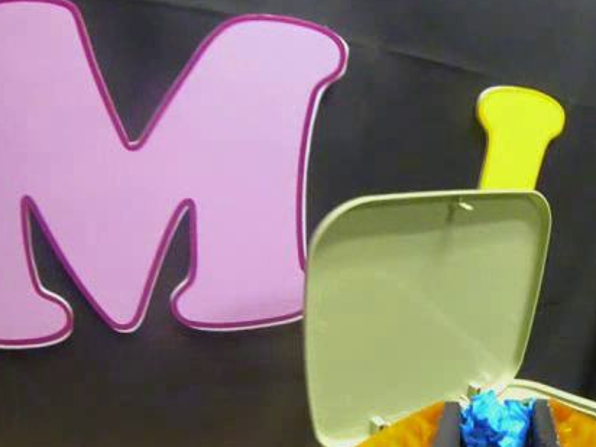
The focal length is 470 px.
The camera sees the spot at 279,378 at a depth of 0.463 m.
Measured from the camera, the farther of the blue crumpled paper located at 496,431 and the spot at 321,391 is the spot at 321,391.
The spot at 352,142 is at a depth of 0.428 m.
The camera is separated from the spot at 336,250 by 0.238 m.
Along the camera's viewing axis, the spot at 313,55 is 0.380 m out.
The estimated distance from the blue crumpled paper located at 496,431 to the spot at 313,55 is 0.357 m.
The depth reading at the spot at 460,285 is 0.279 m.
